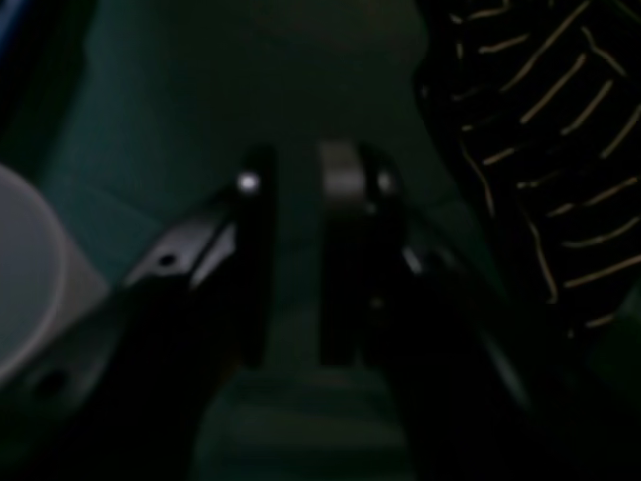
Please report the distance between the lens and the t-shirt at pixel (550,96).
37.1 cm
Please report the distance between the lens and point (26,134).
25.9 cm
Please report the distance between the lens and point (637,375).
34.6 cm
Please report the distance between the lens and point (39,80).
26.8 cm
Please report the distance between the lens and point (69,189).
26.0 cm
